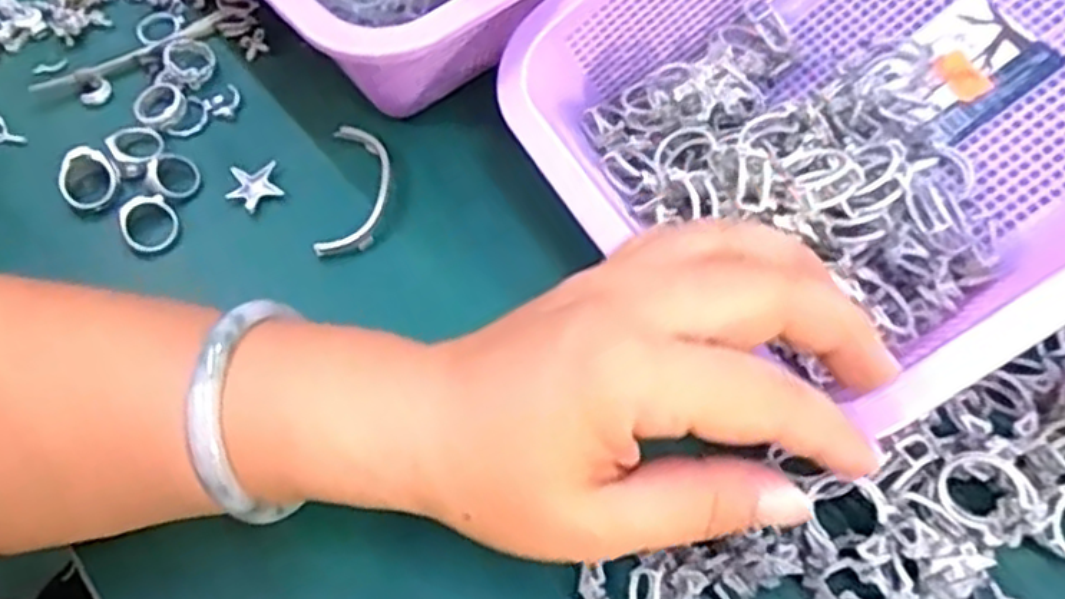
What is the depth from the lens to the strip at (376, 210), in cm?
37.9
